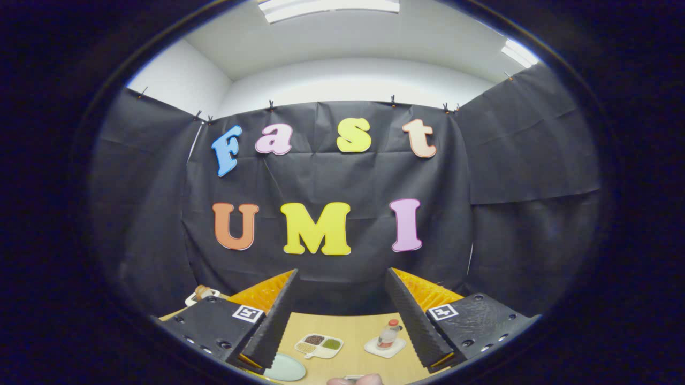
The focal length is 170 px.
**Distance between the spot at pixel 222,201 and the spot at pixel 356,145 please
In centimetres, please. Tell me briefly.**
Looks like 86.0 cm.

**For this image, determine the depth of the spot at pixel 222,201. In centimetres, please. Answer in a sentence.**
The depth is 82.1 cm.

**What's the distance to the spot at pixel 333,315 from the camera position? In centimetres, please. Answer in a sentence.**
Its depth is about 71.5 cm.

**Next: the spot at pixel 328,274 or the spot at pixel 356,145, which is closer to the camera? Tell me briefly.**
The spot at pixel 328,274, it seems.

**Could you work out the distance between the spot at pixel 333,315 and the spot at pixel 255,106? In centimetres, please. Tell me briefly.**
Somewhere around 175.4 cm.

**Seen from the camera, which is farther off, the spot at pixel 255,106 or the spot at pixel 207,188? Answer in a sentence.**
My answer is the spot at pixel 255,106.

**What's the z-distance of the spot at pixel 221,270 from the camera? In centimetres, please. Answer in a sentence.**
The spot at pixel 221,270 sits about 73.4 cm away.

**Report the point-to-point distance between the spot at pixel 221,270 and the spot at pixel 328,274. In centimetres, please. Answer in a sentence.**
I get 67.8 cm.

